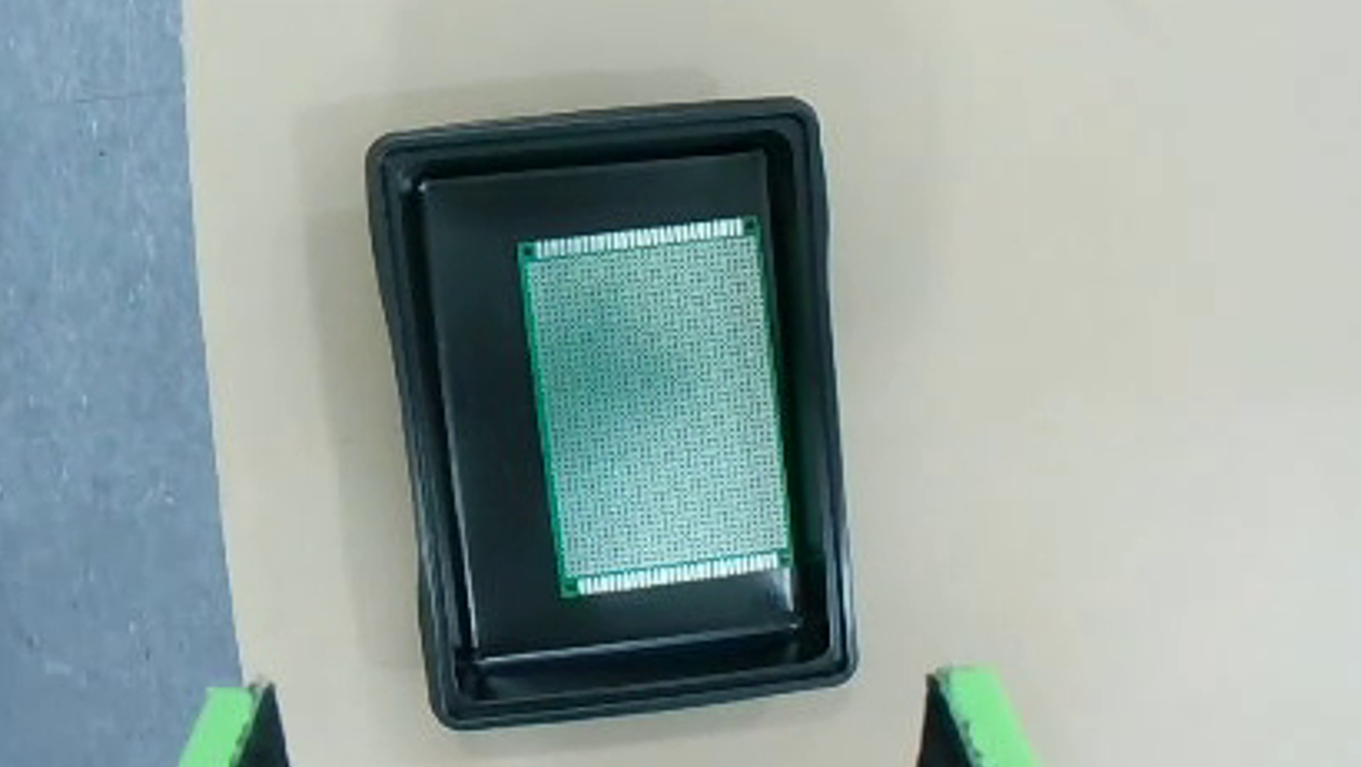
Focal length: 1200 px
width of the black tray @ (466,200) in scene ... 13cm
